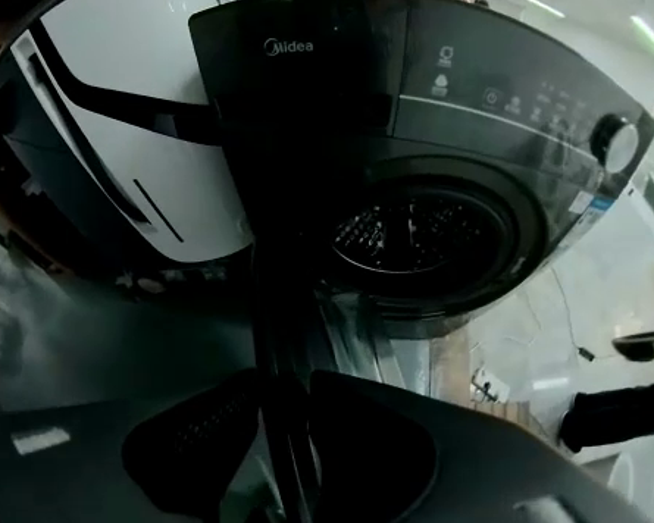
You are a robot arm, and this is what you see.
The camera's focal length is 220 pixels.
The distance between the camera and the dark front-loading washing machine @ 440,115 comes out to 7.4 in.
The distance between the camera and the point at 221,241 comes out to 25.2 in.
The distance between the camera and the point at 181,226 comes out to 21.4 in.
